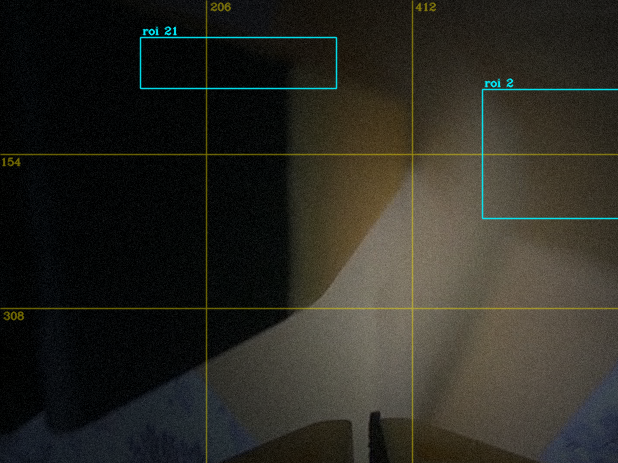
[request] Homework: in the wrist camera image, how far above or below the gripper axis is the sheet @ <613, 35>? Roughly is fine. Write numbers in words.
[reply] Up five centimetres
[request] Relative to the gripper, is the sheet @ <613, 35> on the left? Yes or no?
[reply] No
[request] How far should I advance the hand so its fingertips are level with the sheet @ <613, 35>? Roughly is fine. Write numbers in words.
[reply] Four centimetres
